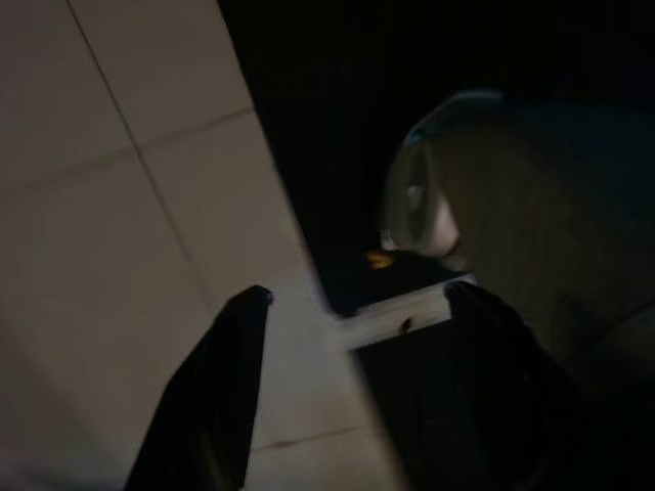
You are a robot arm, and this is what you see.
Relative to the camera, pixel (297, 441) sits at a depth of 30.5 inches.
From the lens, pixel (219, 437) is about 2.8 inches away.
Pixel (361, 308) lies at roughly 24.3 inches from the camera.
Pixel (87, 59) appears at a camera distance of 20.9 inches.
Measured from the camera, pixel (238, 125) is 21.0 inches away.
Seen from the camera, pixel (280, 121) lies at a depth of 20.7 inches.
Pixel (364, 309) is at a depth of 24.3 inches.
